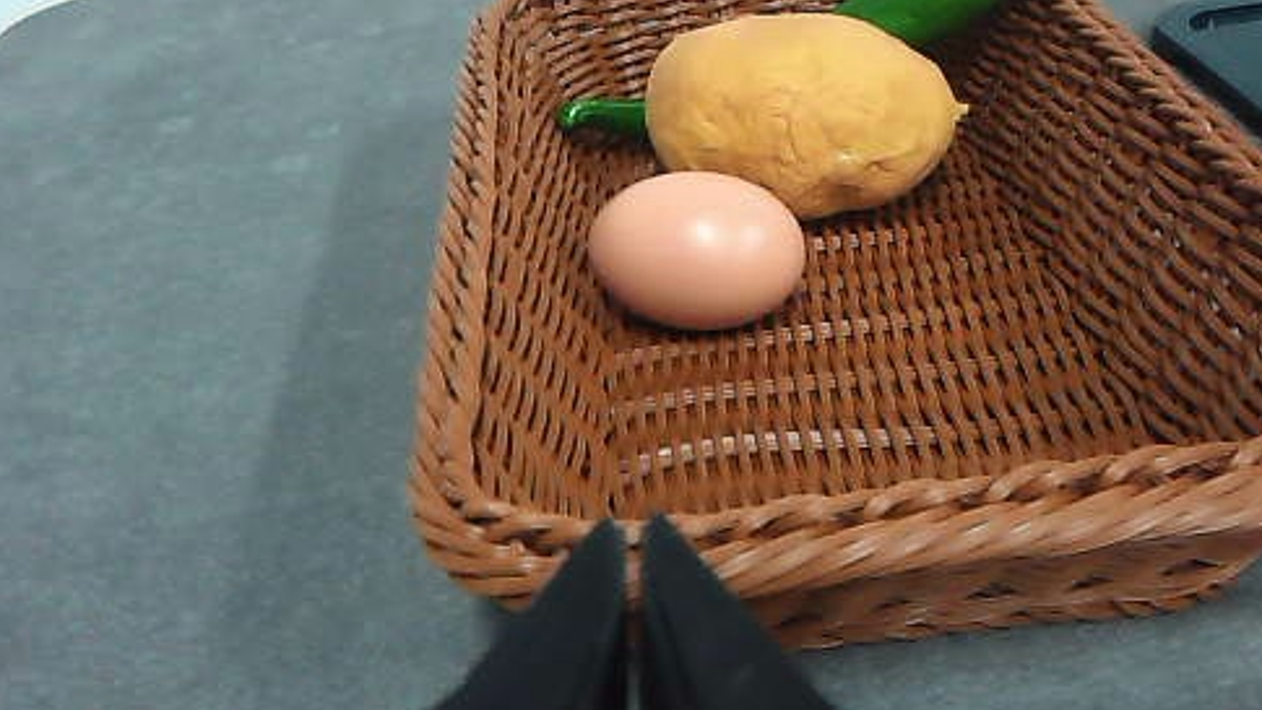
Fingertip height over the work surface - 11.6cm
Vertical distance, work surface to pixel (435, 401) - 6.2cm
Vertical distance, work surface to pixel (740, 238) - 4.3cm
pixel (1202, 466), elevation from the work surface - 6.1cm
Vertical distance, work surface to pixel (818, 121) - 5.4cm
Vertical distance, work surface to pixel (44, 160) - 0.0cm
